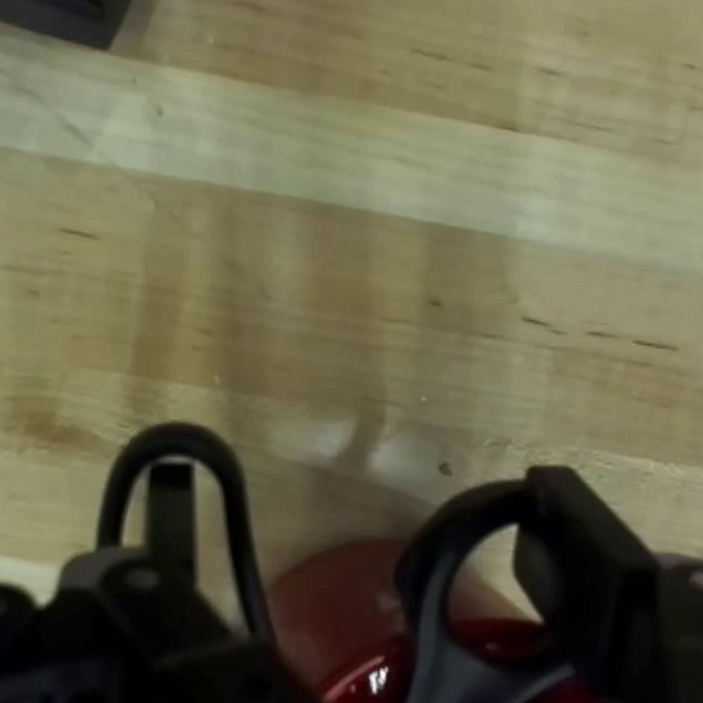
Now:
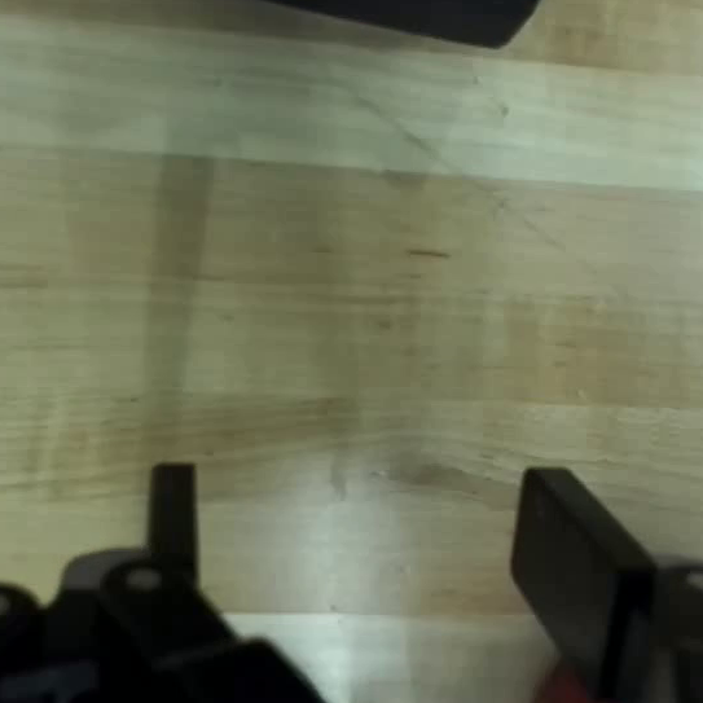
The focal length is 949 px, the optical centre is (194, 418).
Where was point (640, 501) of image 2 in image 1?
[270, 488]
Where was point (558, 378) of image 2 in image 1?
[197, 363]
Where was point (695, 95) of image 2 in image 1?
[346, 117]
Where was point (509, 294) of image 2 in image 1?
[154, 279]
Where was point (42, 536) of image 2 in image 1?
out of view
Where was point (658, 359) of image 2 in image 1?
[296, 357]
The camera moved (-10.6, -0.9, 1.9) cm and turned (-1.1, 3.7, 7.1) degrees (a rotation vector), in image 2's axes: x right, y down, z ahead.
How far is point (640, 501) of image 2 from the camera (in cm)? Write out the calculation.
In image 1: (270, 488)
Lens distortion: small
With the camera's turn undone = (270, 488) rotated by (1.1, -3.7, -7.1) degrees = (216, 463)
Parallax in x = 216 − 640 = -424 px
Pixels from centre = 216 − 194 = 22 px
Depth = (focal length × move right − pixels from centre × move ahead) / parallax = (949 × (-10.6) − 22 × 1.9) / (-424) = (-10059.4 − 41.8) / (-424) = -10101.2 / (-424) = 23.8 cm
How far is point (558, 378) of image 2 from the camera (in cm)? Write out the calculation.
In image 1: (197, 363)
Lens distortion: small
With the camera's turn undone = (197, 363) rotated by (1.1, -3.7, -7.1) degrees = (128, 348)
Parallax in x = 128 − 558 = -430 px
Pixels from centre = 128 − 194 = -66 px
Depth = (focal length × move right − pixels from centre × move ahead) / parallax = (949 × (-10.6) − (-66) × 1.9) / (-430) = (-10059.4 − (-125.4)) / (-430) = -9934 / (-430) = 23.1 cm
